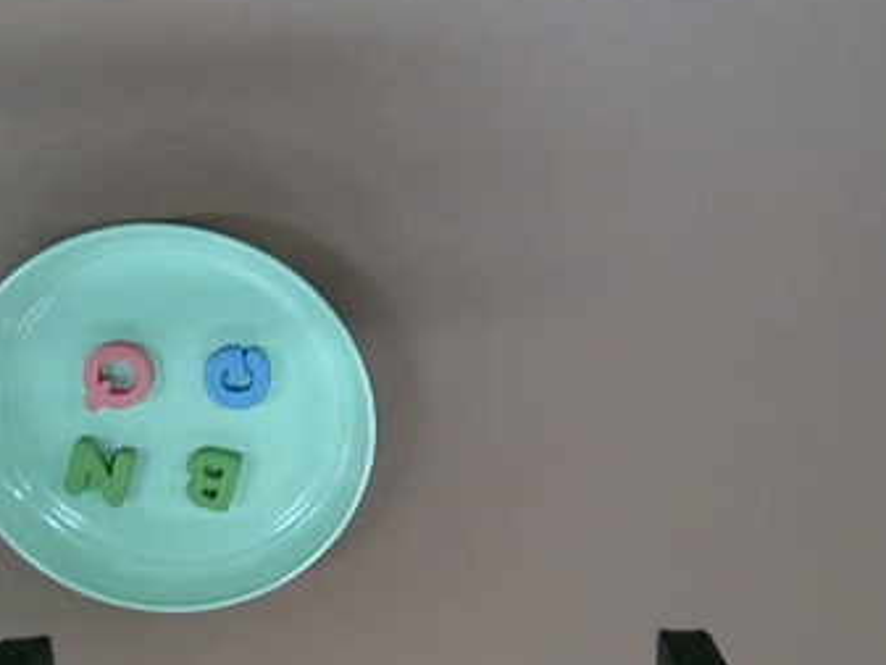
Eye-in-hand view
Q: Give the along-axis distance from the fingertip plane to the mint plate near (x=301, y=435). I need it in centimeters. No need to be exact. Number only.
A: 34
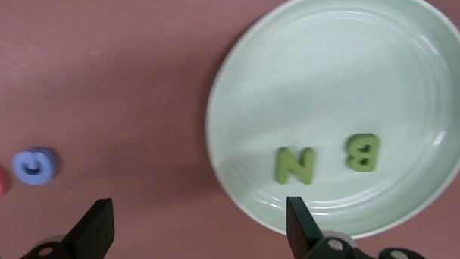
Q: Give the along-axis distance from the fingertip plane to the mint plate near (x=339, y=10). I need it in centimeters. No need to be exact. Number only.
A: 6
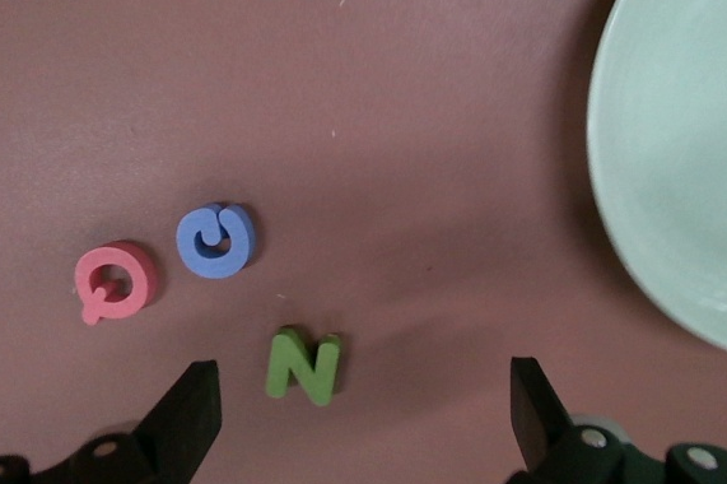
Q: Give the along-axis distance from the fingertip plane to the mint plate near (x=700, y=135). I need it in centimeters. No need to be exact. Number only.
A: 4
